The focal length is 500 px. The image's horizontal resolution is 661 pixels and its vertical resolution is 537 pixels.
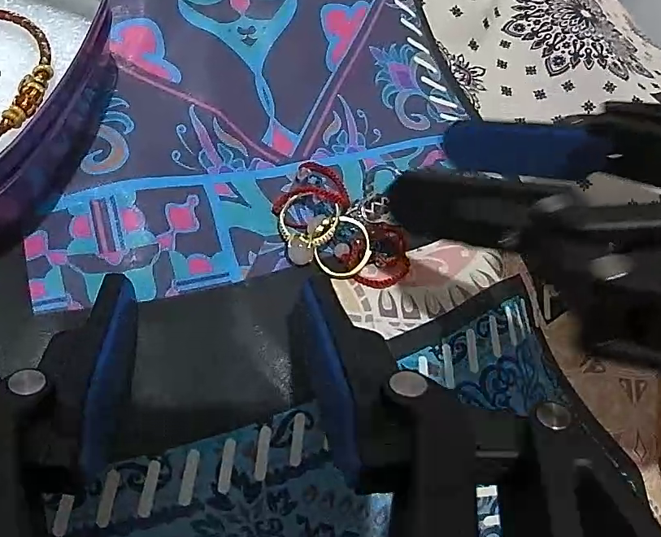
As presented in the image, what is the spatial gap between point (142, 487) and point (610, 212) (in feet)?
0.394

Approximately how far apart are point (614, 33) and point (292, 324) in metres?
0.267

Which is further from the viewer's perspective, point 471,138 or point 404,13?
point 404,13

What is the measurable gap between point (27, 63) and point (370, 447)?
131 millimetres

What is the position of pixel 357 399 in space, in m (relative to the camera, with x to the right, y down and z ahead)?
(0.005, 0.023, 0.086)

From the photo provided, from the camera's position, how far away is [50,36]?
0.118 m

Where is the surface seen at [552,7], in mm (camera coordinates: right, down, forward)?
(139, -140, 245)

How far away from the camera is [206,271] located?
0.140 metres

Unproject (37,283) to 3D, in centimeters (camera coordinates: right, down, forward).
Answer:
(-7.5, 0.7, 11.5)

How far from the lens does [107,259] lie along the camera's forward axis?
0.127 meters

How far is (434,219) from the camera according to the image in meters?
0.133

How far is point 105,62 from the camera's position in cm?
13.5

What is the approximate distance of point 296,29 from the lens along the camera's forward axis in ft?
0.599

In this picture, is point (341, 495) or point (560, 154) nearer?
point (341, 495)

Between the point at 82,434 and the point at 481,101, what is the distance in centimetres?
22.3

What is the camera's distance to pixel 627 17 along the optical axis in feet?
1.012

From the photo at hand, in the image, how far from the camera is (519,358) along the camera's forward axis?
0.161 metres

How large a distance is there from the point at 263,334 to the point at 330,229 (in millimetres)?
42

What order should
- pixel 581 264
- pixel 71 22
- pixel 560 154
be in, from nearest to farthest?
pixel 581 264 < pixel 71 22 < pixel 560 154

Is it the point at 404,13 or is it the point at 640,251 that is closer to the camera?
the point at 640,251

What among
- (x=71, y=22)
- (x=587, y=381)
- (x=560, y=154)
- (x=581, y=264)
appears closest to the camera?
(x=581, y=264)

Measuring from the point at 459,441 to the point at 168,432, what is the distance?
2.84 inches

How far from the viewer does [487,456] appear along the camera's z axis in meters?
0.077
